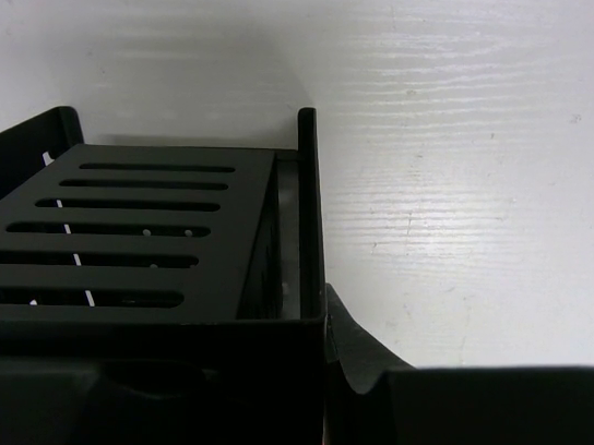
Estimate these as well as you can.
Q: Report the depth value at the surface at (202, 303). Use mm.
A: approx. 99 mm
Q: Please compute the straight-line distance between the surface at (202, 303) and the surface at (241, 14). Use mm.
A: approx. 116 mm
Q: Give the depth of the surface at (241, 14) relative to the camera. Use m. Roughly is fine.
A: approx. 0.16 m
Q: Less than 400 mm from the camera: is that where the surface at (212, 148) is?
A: yes
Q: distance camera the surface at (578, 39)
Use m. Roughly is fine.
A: approx. 0.16 m
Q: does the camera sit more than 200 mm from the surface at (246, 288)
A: no
